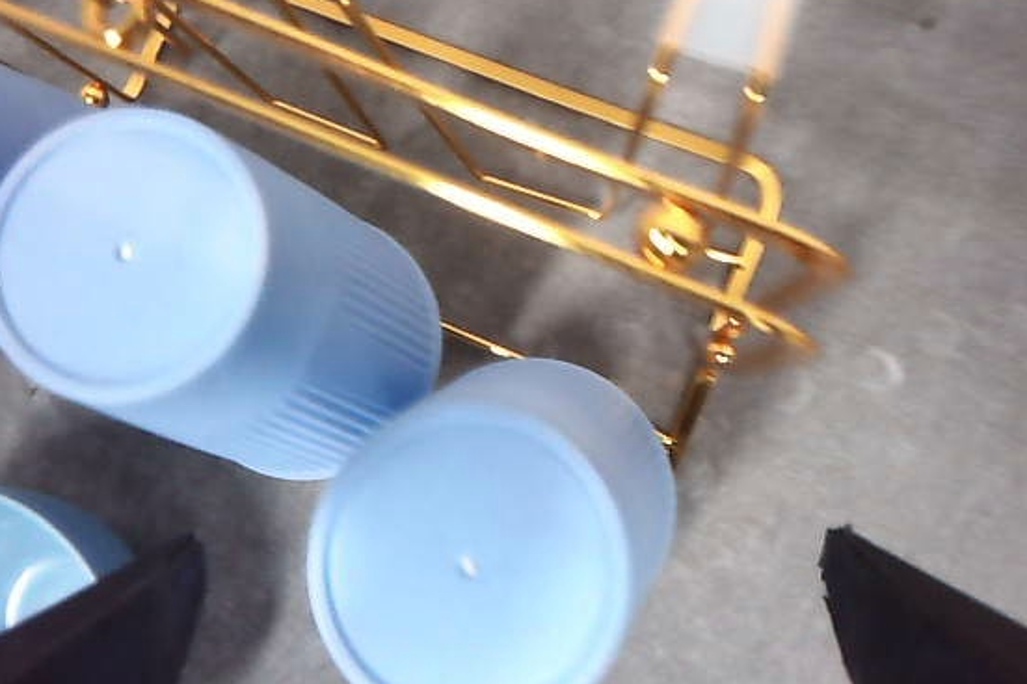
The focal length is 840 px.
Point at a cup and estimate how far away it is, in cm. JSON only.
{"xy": [488, 541], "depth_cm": 14.3}
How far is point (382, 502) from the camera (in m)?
0.145
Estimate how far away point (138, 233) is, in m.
0.155
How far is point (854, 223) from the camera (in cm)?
27.2
